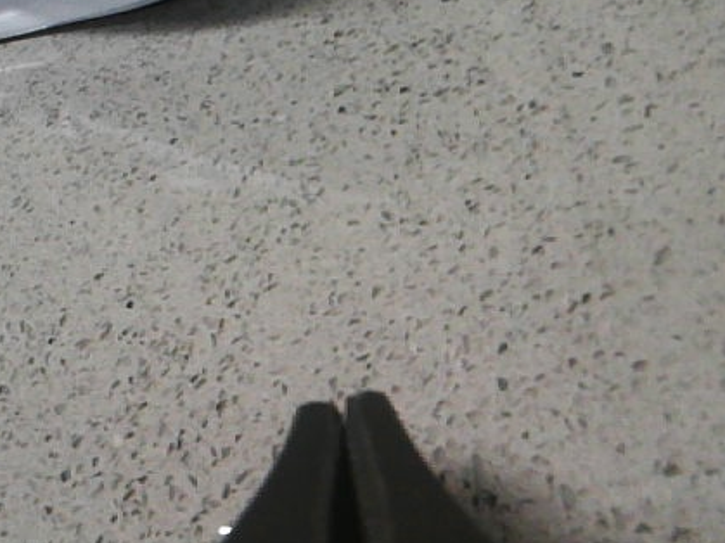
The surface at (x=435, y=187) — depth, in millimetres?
186 mm
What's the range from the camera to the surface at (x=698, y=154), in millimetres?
163 mm
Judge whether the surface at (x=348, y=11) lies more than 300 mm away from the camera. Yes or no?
no
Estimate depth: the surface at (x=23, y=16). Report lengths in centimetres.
31.2 cm
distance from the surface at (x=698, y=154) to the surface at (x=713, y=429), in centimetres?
5.7 cm
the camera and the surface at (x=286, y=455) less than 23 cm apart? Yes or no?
yes
